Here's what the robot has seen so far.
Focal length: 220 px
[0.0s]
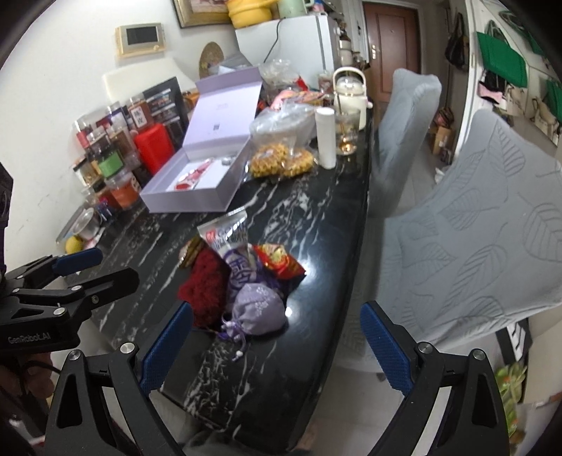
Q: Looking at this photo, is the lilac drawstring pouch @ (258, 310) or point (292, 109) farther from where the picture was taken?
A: Point (292, 109)
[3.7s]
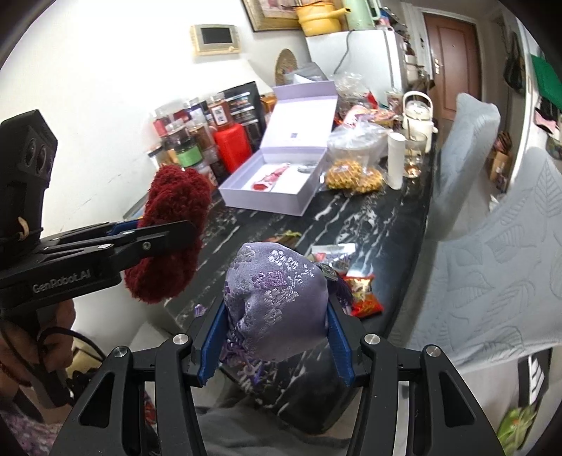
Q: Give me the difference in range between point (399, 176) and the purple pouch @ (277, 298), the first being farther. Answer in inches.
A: 13.2 in
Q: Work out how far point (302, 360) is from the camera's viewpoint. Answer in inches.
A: 10.4 in
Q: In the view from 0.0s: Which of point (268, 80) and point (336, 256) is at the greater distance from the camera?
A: Point (268, 80)
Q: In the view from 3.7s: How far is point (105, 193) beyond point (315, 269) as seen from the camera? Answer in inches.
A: 16.6 in
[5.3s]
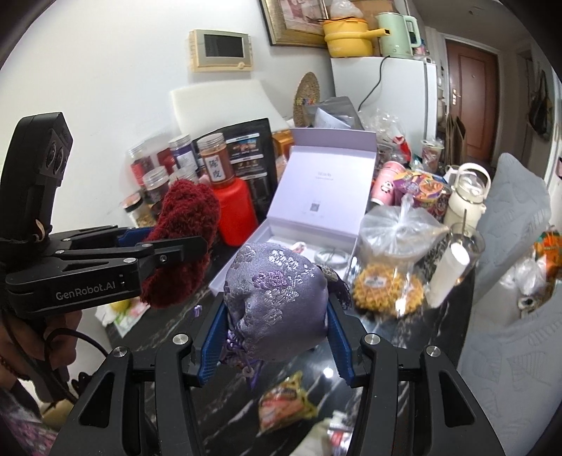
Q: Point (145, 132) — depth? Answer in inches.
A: 17.2 in
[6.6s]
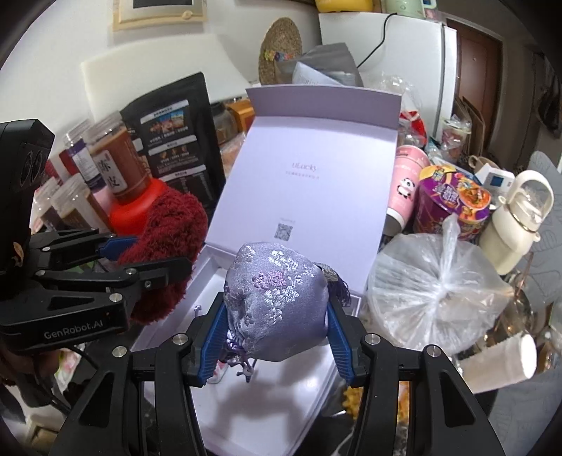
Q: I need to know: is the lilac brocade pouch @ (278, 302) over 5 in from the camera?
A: No
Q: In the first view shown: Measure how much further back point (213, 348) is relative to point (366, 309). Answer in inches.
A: 5.6 in
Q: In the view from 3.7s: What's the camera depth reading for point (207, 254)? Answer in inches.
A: 17.9 in
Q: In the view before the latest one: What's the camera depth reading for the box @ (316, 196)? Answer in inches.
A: 18.7 in
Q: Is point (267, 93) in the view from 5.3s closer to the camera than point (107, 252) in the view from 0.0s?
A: No
